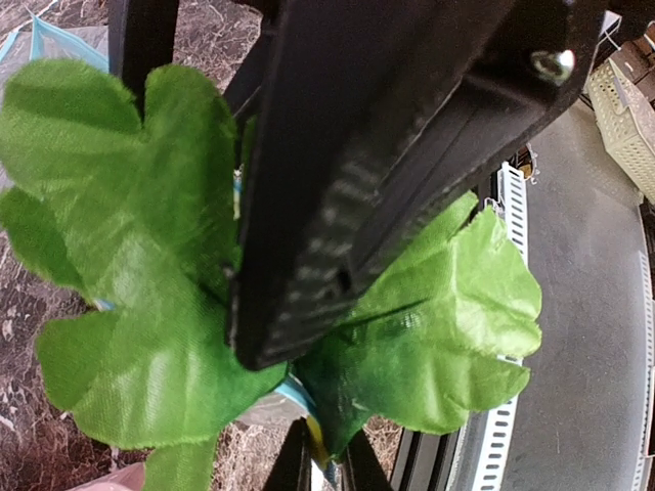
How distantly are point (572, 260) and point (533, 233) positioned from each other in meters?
0.080

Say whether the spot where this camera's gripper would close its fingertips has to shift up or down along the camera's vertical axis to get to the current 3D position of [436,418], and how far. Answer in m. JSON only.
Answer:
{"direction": "up", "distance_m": 0.018}

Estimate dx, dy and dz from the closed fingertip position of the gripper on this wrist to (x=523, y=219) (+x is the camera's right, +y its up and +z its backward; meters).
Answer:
(0.240, 0.086, -0.274)

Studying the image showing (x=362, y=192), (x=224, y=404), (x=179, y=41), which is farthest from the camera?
(x=179, y=41)

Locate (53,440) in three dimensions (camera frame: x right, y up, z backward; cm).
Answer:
(-19.7, -14.4, -18.1)

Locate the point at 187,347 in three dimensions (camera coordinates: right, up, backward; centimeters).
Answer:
(-2.1, -1.6, -5.3)

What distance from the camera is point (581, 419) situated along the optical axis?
302mm

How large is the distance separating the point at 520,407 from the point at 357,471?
0.316m

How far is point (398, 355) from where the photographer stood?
7.0cm

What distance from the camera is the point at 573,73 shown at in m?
0.041

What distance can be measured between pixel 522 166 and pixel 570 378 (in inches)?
10.79

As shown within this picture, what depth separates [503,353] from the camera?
0.227 ft

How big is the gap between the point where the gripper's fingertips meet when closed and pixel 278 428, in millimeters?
165

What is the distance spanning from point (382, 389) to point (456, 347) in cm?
1.8

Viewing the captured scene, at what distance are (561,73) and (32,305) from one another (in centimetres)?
31.8

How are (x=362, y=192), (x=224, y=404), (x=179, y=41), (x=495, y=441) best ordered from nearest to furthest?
(x=362, y=192) < (x=224, y=404) < (x=495, y=441) < (x=179, y=41)

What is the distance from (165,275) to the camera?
52 mm

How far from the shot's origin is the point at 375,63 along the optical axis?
2.3 centimetres

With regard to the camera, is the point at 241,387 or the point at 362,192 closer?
the point at 362,192

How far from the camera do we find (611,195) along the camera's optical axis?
464mm

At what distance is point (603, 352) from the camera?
343mm

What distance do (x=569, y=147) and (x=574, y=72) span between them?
22.81 inches

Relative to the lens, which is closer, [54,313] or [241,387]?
[241,387]

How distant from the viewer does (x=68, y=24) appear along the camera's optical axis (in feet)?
0.970

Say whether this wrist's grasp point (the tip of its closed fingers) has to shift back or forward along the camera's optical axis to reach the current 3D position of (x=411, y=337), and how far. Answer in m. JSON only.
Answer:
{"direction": "back", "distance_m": 0.023}

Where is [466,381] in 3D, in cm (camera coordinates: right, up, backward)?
(3.1, -2.8, -6.5)

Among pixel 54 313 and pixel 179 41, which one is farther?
pixel 179 41
